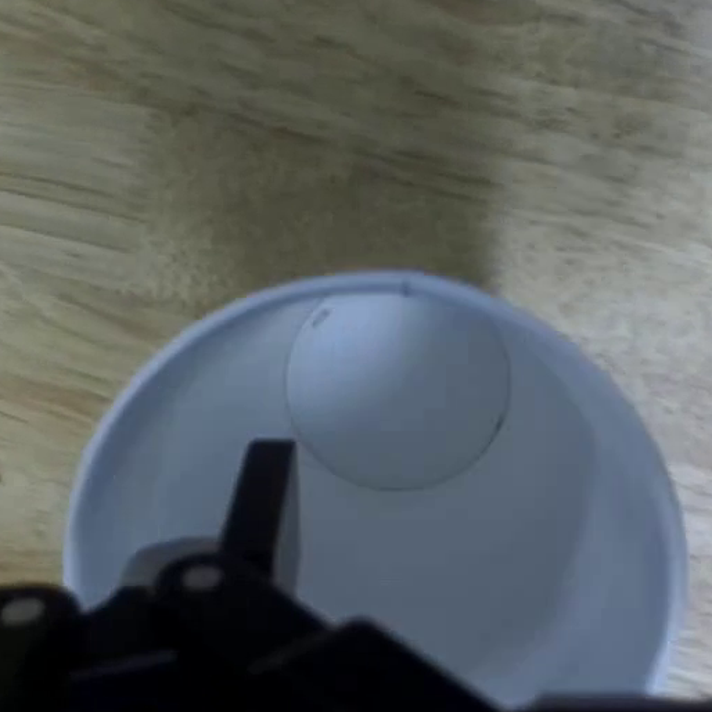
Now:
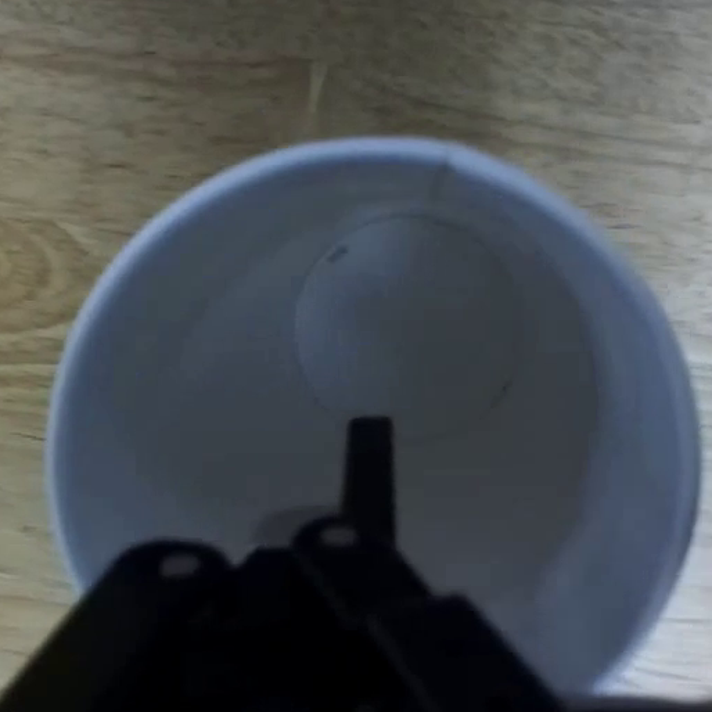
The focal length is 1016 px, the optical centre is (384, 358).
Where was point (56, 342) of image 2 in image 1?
hidden
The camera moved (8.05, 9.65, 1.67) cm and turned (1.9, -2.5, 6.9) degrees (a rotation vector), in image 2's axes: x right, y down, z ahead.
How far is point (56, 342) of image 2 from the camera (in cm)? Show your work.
Same point in image 1: hidden, so can't triangulate
Depth by eye ≈ 27.6 cm
